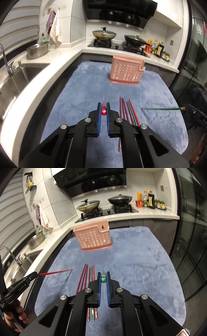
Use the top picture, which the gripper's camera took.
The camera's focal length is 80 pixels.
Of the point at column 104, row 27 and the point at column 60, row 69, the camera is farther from the point at column 104, row 27.
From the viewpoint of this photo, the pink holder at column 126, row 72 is 0.400 m away.
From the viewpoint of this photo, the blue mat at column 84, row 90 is 0.375 m away.
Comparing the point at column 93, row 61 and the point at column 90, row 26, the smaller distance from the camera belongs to the point at column 93, row 61.
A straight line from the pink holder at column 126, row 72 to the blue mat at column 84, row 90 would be 0.232 m long.
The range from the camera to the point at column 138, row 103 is 0.347 m.
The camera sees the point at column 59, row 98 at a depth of 0.320 m.
